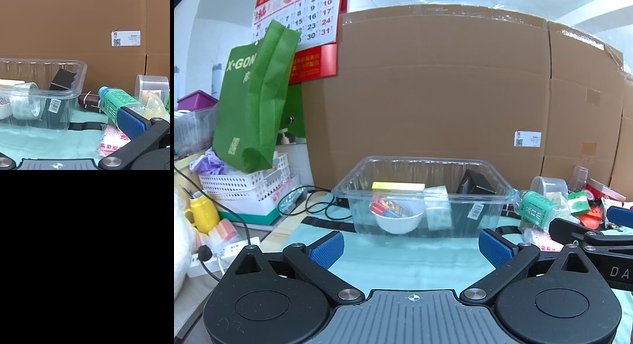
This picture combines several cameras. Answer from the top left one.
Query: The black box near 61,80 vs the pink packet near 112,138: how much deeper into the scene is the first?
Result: 83 mm.
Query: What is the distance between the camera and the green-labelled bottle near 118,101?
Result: 359 mm.
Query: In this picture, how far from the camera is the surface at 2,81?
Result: 484 mm.
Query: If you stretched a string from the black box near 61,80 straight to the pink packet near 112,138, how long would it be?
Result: 172 mm.
